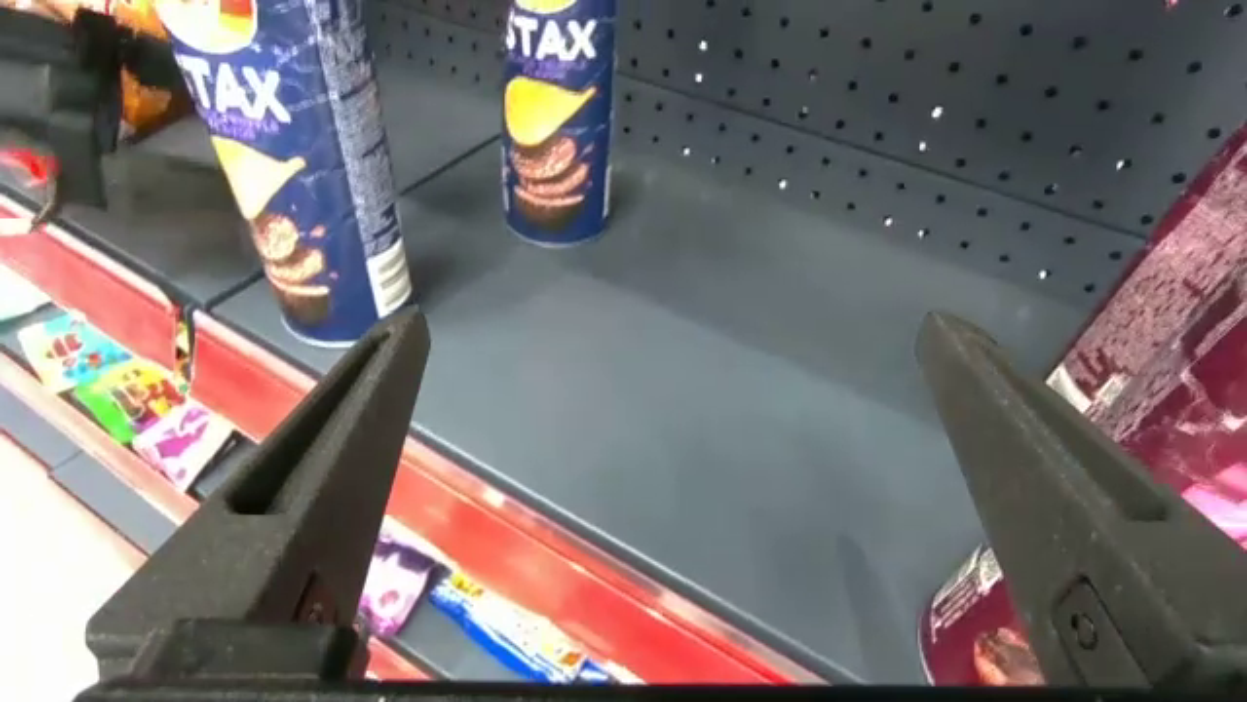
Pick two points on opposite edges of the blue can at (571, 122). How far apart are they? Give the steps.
Physical size ≈ 5.6 cm
Opposite edges: (505, 120), (610, 124)
Size in pixels = √((610 − 505)² + (124 − 120)²) = 105 px
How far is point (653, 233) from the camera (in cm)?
40.8
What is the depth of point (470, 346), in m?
0.324
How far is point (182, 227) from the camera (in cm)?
38.1
